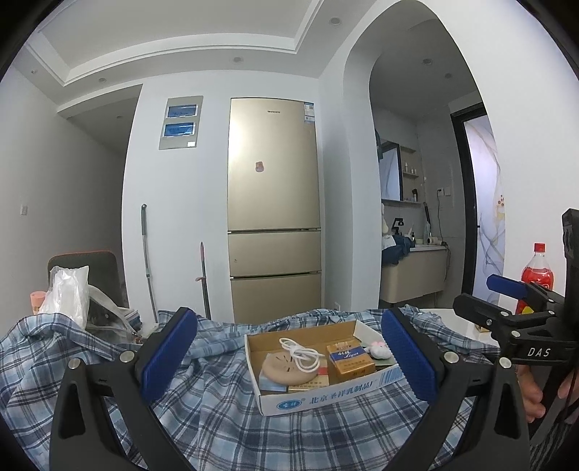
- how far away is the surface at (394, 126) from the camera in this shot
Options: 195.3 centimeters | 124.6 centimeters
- 195.3 centimeters
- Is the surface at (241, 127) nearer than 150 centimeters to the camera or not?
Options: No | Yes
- Yes
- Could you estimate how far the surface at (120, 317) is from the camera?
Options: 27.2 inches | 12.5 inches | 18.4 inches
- 12.5 inches
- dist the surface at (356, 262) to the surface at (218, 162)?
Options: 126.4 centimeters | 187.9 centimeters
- 126.4 centimeters
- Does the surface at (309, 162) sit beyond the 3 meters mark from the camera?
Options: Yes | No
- No
